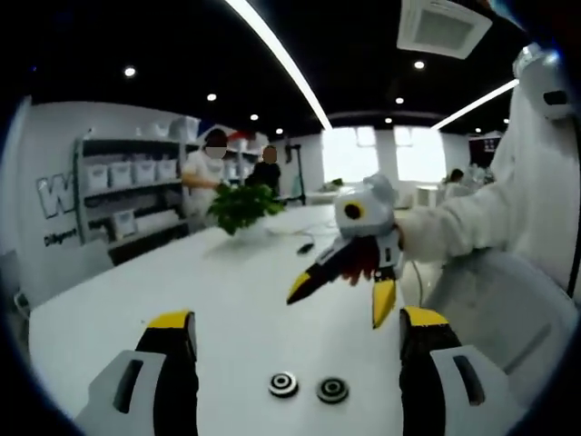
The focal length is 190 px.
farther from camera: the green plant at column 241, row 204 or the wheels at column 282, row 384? I'd go with the green plant.
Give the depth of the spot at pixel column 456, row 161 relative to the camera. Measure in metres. Looks like 3.884 metres.
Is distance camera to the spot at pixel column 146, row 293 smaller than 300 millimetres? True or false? False
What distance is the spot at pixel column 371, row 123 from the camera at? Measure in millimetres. The camera is 4611 millimetres from the spot at pixel column 371, row 123.
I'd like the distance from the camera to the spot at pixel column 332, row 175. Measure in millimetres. Roughly 5219 millimetres from the viewpoint.
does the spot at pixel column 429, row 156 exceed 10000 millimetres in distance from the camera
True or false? False
